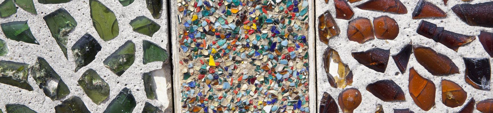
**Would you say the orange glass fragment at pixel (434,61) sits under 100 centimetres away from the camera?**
yes

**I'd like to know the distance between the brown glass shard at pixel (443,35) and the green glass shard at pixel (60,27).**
roughly 50.0 centimetres

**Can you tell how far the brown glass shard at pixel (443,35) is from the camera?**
Close to 62.6 centimetres.

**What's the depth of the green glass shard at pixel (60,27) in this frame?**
63.7 centimetres, roughly.

